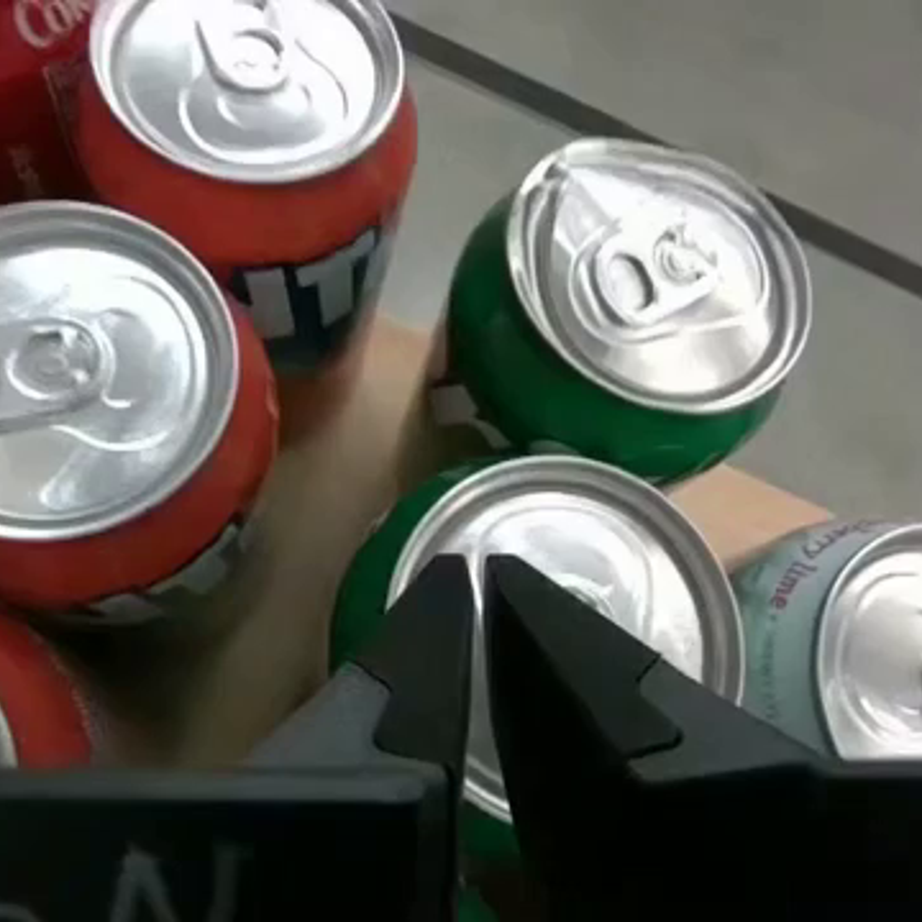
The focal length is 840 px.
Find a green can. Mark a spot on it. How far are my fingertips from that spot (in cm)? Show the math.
Where the fingertips would meet: at (495, 597), depth ≈ 10.9 cm
Green can: at (631, 283), depth ≈ 13.8 cm
Forward = object depth − fingertip depth = 13.8 − 10.9 = 2.9 cm
Right of the fingertips ≈ 2.6 cm
Down from the fingertips ≈ -4.7 cm
Total distance = √(forward² + right² + down²) = √(2.9² + 2.6² + (-4.7)²) = 6.1 cm
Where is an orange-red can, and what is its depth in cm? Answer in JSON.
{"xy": [62, 382], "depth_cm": 11.8}
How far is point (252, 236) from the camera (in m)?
0.142
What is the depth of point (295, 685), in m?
0.226
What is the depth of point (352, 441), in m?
0.248
